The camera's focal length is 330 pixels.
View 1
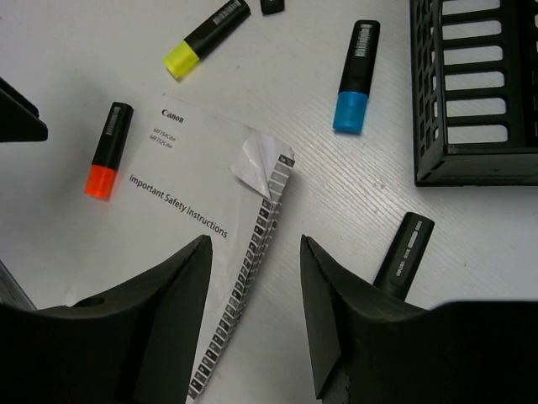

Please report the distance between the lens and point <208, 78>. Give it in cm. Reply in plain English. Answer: Point <208, 78> sits about 34.5 cm away.
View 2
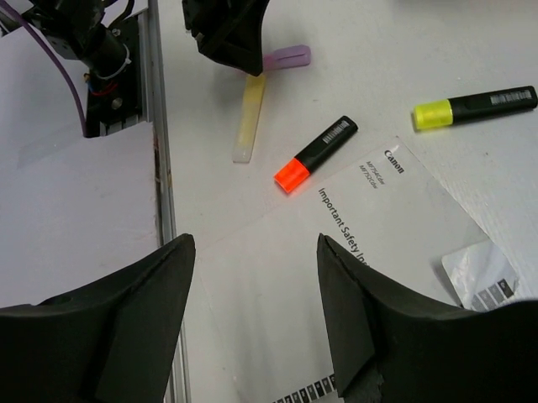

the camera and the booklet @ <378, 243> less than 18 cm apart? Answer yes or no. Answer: no
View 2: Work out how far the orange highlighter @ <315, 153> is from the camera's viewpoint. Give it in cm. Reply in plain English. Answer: Approximately 35.4 cm.
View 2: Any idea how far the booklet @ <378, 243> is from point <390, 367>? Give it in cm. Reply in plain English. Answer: I'd say 25.3 cm.
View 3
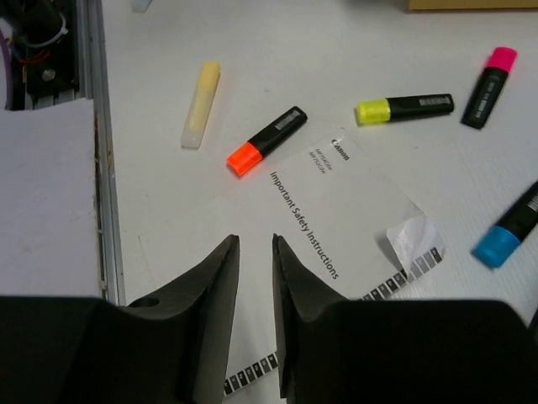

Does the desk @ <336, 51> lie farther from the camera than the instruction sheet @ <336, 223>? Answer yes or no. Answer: yes
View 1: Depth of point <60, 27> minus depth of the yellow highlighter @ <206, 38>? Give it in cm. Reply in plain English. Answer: It's 6.9 cm farther away.
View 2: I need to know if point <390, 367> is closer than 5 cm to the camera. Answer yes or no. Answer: no
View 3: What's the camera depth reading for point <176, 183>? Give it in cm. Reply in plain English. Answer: Somewhere near 37.9 cm.
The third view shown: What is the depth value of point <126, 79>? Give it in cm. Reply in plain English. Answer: 44.2 cm from the camera.
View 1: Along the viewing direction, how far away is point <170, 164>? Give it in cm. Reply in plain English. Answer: Around 33.3 cm.
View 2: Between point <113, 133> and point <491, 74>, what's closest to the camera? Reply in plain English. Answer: Point <491, 74>, I think.
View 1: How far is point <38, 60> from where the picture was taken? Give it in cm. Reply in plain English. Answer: Depth: 40.7 cm.
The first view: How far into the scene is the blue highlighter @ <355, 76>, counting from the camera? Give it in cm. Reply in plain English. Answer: Approximately 29.3 cm.
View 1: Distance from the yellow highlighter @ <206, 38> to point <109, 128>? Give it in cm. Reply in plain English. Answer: About 14.0 cm apart.
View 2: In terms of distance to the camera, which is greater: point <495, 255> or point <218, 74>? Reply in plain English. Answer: Point <218, 74> lies farther out.
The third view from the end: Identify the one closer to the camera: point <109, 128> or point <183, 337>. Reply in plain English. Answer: Point <183, 337> is in front.
